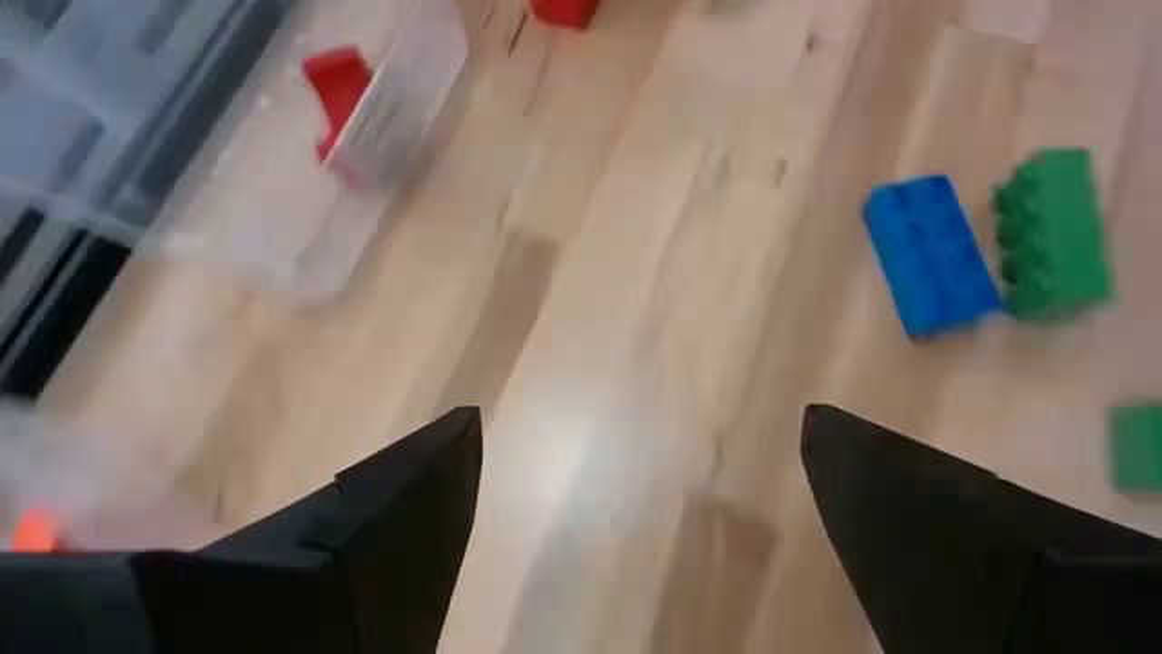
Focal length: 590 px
> Is the green block seen at (1052, 231)'s pixel x-coordinate less than half the image width? Answer in JSON.
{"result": "no"}
> If a hook dragged the blue block seen at (930, 255) horizontally until it reached the nearer side edge of the picture, would it move right or left? Answer in JSON.
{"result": "right"}
> Was the camera aimed too far right to have the blue block seen at (930, 255) centred? Answer in JSON.
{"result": "no"}
